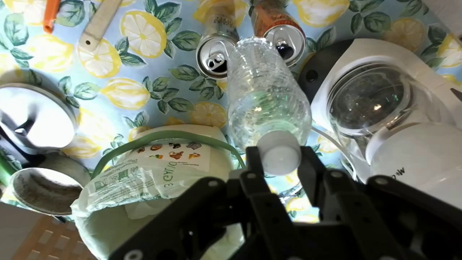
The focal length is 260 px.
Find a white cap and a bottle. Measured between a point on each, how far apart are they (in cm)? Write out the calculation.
White cap: pixel (278, 145), depth ≈ 16.6 cm
Bottle: pixel (268, 104), depth ≈ 19.7 cm
Gap across the image ≈ 2.9 cm
Depth gap = 19.7 - 16.6 = 3.1 cm
Total distance = √(gap across the image² + depth gap²) = √(2.9² + 3.1²) = 4.2 cm
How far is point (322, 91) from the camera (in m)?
0.477
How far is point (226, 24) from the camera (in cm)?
35.0
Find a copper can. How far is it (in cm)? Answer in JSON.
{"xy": [276, 27], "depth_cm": 30.9}
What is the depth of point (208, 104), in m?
0.541
